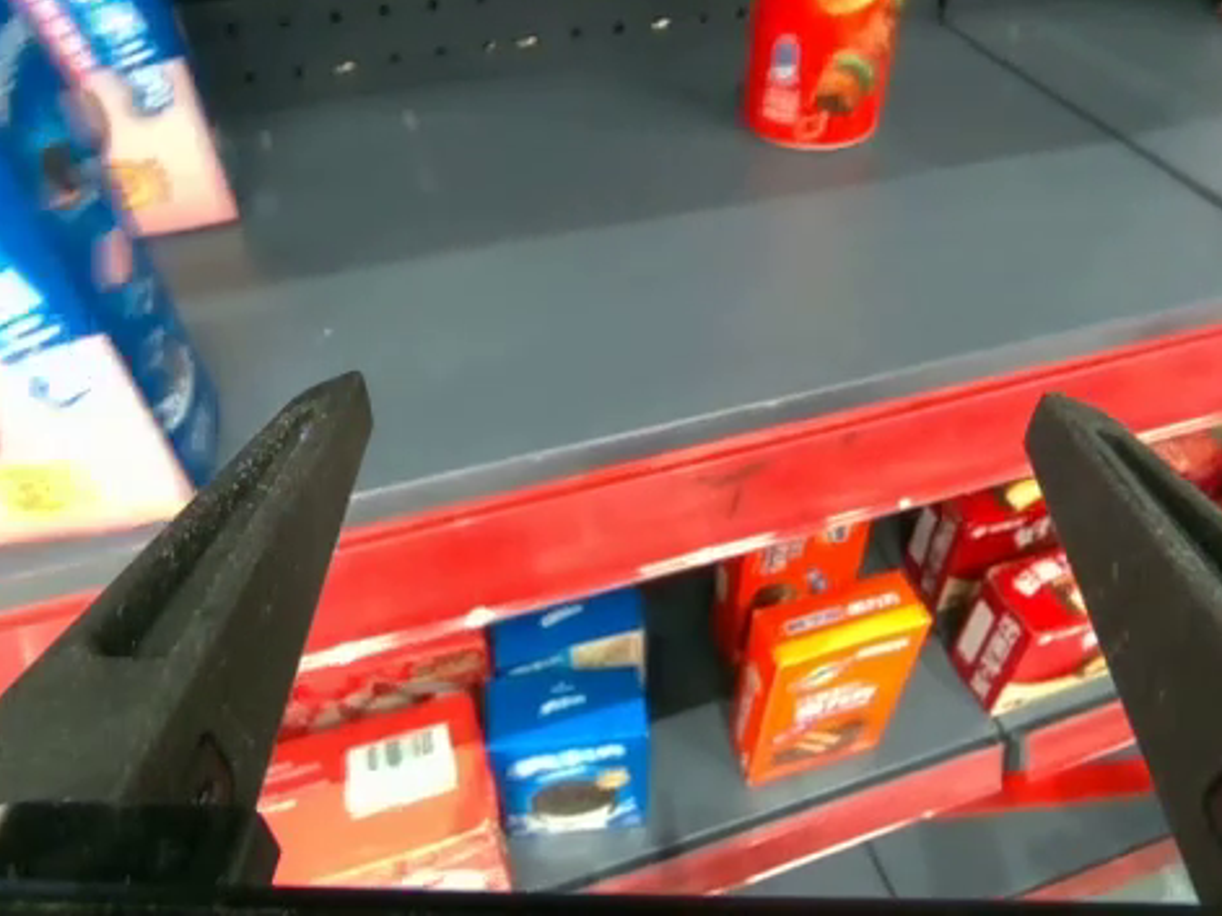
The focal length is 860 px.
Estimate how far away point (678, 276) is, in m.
0.341
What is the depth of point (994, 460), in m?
0.318
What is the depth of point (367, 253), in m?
0.354
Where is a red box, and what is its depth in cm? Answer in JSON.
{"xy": [380, 797], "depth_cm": 48.0}
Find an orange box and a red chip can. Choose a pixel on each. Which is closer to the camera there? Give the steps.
Orange box: at (834, 642), depth: about 51.5 cm
Red chip can: at (805, 120), depth: about 40.0 cm
Depths: 40.0 < 51.5
Closer: red chip can
